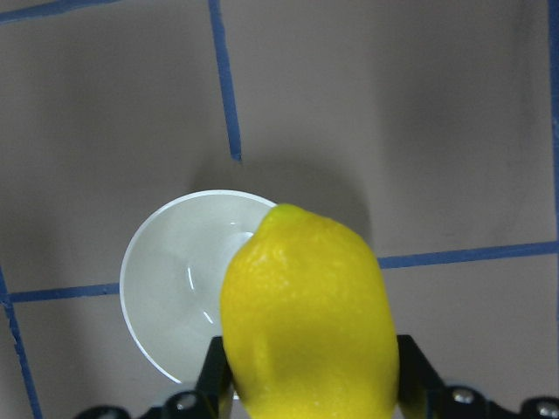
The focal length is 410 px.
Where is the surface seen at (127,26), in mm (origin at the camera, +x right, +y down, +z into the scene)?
(-122, -146, 323)

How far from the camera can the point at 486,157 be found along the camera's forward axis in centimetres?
30.9

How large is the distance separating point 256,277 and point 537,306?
0.29 metres

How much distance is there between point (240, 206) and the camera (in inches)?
12.31

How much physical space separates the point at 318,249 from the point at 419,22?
0.786 feet

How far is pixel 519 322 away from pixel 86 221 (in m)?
0.38

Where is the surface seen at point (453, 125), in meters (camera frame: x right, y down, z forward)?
(0.131, -0.064, 0.308)

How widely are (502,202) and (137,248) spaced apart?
27.5 centimetres

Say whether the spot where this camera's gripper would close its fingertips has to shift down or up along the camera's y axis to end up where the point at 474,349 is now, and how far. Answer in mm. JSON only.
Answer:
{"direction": "down", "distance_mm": 59}

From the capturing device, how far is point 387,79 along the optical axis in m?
0.31

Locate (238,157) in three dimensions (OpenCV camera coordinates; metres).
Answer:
(-0.035, -0.043, 0.332)

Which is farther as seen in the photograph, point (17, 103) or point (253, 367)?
point (17, 103)

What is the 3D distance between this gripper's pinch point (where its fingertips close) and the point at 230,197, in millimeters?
144

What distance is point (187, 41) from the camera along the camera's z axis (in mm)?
320

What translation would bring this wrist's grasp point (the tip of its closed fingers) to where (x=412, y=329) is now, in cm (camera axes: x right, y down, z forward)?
(9.9, 4.3, 18.1)

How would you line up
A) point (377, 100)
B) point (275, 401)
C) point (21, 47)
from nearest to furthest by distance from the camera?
point (275, 401) < point (377, 100) < point (21, 47)

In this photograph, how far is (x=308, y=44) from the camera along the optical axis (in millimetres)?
309

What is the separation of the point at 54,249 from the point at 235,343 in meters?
0.30

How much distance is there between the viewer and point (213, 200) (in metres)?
0.28

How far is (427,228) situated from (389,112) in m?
0.10

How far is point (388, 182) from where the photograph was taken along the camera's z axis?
0.32 m

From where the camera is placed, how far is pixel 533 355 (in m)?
0.33

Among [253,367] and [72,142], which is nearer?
[253,367]

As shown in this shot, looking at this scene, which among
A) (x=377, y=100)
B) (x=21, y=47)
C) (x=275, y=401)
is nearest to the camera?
(x=275, y=401)

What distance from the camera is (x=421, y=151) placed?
314mm

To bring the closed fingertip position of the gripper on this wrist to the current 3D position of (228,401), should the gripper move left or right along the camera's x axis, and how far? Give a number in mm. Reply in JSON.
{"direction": "left", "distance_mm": 30}

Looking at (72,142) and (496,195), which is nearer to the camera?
(496,195)
